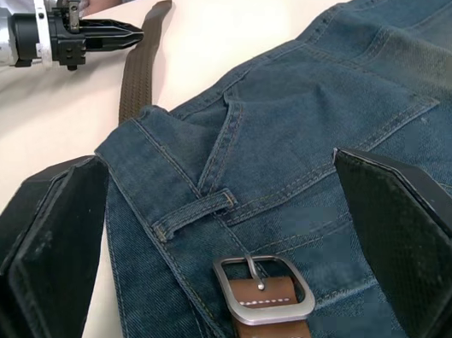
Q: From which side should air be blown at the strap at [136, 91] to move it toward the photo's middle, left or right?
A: Left
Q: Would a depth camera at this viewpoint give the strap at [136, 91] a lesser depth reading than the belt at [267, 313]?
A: No
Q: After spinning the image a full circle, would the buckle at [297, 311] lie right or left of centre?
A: Right
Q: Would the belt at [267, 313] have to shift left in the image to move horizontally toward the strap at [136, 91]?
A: Yes
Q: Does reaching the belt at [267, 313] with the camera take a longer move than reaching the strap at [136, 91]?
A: No
